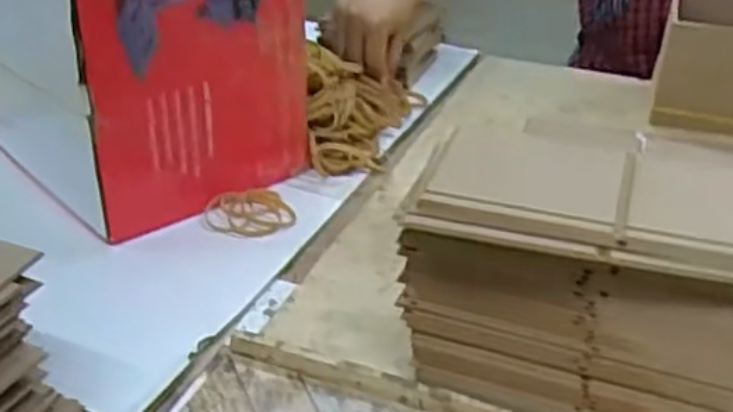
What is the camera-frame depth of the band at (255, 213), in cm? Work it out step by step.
Edges: (205, 223), (294, 210)
Real size across the line of sight ≈ 8.0 cm
Size in the image = √((294 - 205)² + (223 - 210)²) = 90 px
Focal length ≈ 900 px
Depth = focal length · real size / size in the image = 900 · 8.0 / 90 = 80.0 cm
